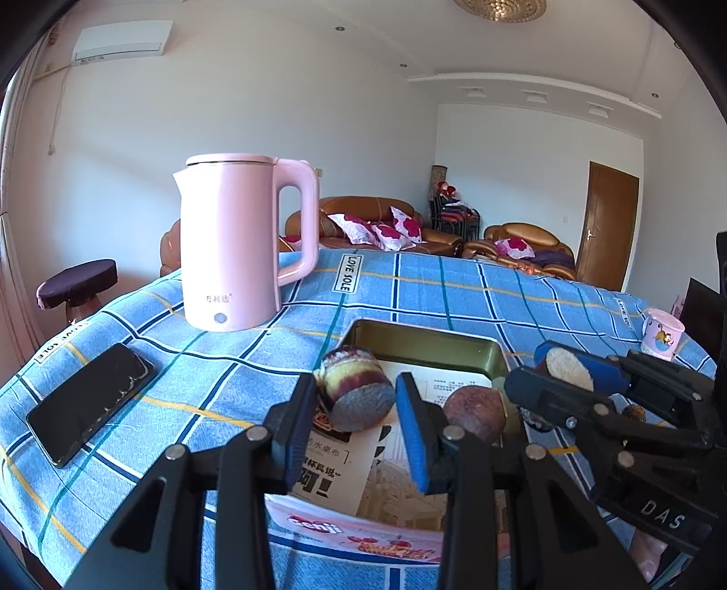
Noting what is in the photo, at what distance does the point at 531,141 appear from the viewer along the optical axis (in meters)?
2.978

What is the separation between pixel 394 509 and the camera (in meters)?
0.137

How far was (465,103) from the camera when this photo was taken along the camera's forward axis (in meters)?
3.381

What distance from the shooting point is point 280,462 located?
6.9 cm

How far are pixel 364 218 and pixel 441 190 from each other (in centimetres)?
177.1

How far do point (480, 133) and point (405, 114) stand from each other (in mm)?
1288

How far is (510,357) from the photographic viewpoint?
299 mm

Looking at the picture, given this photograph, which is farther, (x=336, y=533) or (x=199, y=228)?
(x=199, y=228)

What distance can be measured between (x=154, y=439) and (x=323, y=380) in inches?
6.22

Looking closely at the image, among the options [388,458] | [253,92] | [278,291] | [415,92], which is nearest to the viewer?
[388,458]

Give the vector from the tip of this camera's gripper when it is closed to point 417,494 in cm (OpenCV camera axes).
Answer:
(4.0, 8.4, 1.6)

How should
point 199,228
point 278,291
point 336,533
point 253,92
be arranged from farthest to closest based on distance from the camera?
point 253,92
point 278,291
point 199,228
point 336,533

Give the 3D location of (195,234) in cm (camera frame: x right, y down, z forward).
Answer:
(-18.6, -8.9, 27.6)

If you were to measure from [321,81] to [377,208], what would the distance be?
160.3cm

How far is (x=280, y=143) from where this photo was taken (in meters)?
2.132

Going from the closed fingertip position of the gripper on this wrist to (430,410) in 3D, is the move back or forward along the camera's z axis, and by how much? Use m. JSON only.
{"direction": "back", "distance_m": 0.040}

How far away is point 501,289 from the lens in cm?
43.2

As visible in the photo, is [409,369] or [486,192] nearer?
[409,369]

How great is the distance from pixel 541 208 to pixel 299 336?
169.60 inches

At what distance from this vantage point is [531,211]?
3319 millimetres

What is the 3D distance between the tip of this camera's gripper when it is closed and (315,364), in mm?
149

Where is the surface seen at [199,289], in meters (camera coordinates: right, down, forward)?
(-0.189, -0.026, 0.298)

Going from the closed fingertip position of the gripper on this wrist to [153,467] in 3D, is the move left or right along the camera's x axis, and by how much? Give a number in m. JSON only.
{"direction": "left", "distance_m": 0.056}

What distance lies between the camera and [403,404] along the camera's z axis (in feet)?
0.332

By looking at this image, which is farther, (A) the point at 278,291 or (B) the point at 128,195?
(B) the point at 128,195

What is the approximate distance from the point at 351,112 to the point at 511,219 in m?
2.735

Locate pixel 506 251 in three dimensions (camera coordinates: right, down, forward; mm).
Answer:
(1853, -729, 2993)
